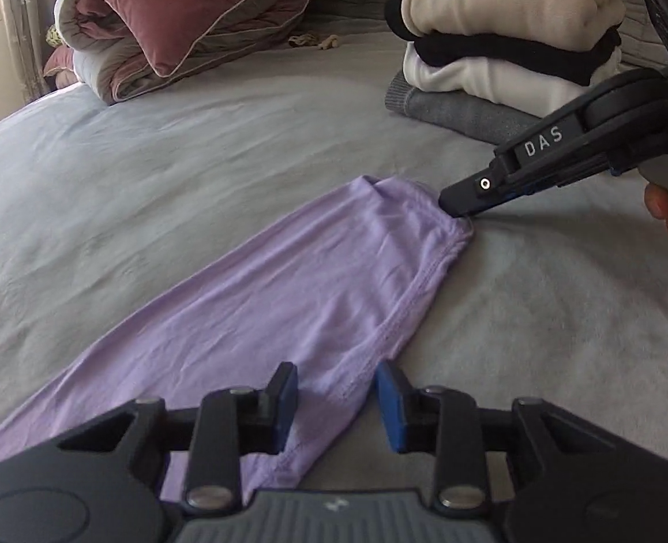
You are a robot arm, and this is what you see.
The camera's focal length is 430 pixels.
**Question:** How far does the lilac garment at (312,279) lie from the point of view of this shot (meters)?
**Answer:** I'd say 0.213 meters.

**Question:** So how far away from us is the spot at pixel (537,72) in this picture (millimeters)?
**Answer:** Close to 265 millimeters.

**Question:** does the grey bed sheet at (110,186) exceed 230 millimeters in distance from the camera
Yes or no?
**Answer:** Yes.

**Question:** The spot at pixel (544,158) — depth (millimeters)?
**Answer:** I'd estimate 167 millimeters.

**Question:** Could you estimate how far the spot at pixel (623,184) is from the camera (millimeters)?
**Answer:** The depth is 257 millimeters.

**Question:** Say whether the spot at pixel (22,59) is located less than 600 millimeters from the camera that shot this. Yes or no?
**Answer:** No.

